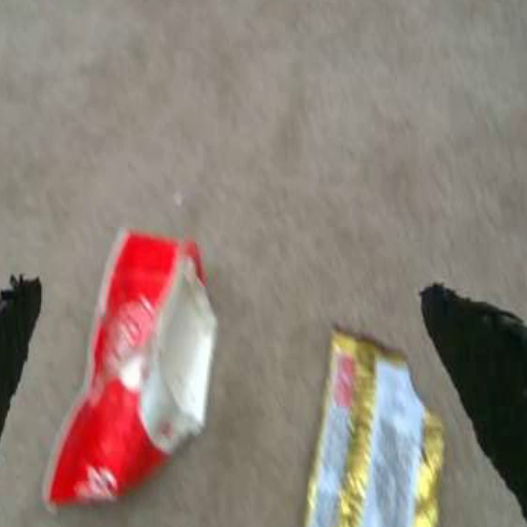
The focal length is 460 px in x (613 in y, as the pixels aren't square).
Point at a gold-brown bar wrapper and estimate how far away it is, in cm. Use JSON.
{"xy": [367, 481], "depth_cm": 27.3}
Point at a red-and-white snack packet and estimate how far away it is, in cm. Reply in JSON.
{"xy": [129, 377], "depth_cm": 29.5}
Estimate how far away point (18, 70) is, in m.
0.55
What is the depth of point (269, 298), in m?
0.36
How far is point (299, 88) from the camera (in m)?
0.47
